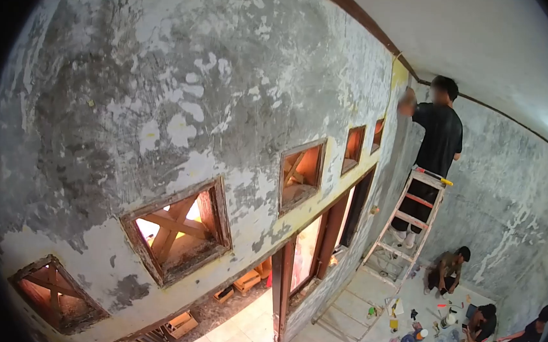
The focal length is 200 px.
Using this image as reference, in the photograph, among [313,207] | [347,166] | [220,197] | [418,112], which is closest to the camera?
[220,197]

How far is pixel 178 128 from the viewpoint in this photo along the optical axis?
259 mm

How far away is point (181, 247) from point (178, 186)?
0.198 metres

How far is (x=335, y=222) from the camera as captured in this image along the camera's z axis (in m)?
1.099

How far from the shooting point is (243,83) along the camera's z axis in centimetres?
31.1

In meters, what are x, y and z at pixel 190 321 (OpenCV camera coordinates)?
(-1.099, 1.879, 1.793)

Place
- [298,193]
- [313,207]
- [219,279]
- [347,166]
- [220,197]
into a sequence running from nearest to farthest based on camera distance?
[220,197]
[219,279]
[298,193]
[313,207]
[347,166]

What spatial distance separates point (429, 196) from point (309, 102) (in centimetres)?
165.7

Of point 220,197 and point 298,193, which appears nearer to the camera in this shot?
point 220,197

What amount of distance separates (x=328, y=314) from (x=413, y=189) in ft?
6.104

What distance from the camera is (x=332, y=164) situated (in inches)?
27.15

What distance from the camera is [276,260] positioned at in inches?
30.55

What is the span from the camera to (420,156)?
1313mm

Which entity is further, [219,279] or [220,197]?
[219,279]

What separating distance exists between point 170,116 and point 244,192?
0.226 metres

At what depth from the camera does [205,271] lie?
0.403 metres

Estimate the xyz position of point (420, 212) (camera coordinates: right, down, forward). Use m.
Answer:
(1.408, 0.402, 1.495)

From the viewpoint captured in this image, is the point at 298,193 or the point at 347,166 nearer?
the point at 298,193

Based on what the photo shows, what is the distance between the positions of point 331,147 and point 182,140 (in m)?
0.489

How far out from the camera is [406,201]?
1632mm

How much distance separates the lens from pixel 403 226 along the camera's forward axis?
5.763ft

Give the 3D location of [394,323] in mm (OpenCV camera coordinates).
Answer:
(1585, 2081, 1688)

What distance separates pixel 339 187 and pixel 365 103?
37.9 centimetres
